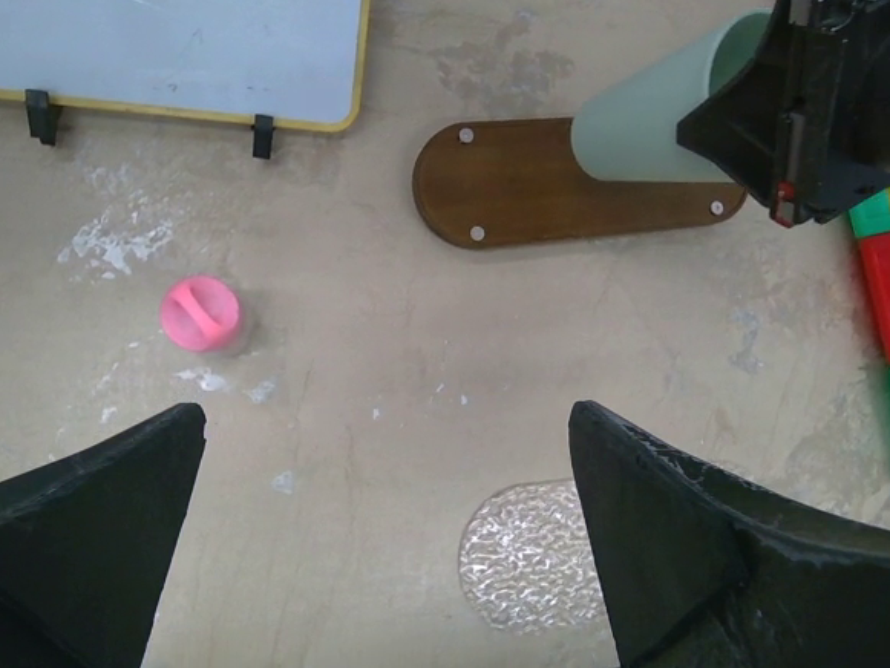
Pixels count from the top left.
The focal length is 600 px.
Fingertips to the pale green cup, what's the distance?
around 30.4 centimeters
